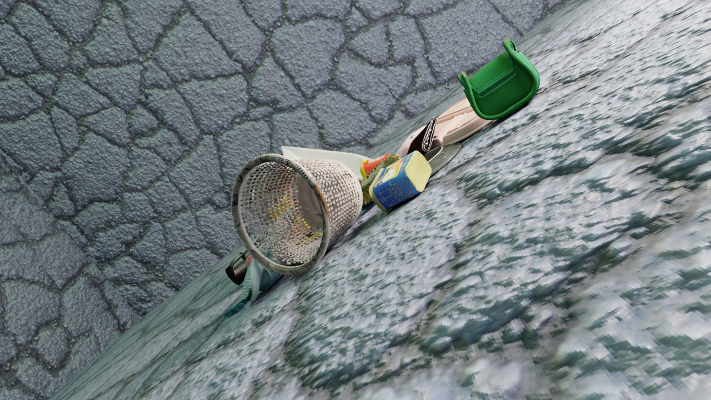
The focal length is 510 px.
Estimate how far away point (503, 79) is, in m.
0.926
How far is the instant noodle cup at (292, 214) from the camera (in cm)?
136.7
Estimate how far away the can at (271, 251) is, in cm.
127.6
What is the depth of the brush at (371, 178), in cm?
109.6
